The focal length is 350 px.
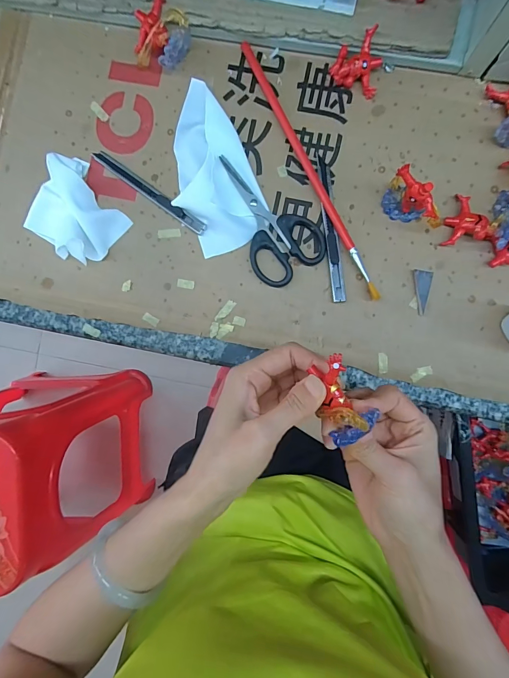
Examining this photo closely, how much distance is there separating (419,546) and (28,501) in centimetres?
66.8

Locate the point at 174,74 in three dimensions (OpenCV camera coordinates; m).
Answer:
(-0.076, -0.249, 0.331)

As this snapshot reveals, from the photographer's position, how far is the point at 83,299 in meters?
0.330

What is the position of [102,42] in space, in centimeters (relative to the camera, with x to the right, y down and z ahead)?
(-14.7, -28.5, 33.8)

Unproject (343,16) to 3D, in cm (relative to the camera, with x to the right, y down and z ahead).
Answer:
(7.7, -28.1, 30.7)

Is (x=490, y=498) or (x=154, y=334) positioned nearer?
(x=154, y=334)

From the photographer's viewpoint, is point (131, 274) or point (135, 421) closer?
point (131, 274)

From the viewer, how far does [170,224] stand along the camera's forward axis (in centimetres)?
32.9

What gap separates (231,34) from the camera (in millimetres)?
317

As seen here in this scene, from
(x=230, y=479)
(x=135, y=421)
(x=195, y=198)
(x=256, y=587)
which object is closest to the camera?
(x=230, y=479)

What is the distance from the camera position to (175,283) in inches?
12.90

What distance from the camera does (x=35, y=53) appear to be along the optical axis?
34.3 centimetres

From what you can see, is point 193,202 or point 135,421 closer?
point 193,202

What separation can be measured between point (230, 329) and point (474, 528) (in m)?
0.441

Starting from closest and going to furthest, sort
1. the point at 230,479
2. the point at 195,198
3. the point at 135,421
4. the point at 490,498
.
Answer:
the point at 230,479
the point at 195,198
the point at 490,498
the point at 135,421

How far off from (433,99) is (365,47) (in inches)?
2.99

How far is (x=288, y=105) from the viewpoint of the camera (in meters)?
0.324

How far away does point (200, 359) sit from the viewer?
0.336 metres

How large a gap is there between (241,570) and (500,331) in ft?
0.999

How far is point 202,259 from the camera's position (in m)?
0.327

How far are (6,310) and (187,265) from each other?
0.188 m

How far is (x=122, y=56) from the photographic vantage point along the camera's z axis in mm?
338

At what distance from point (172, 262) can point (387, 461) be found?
0.799 ft
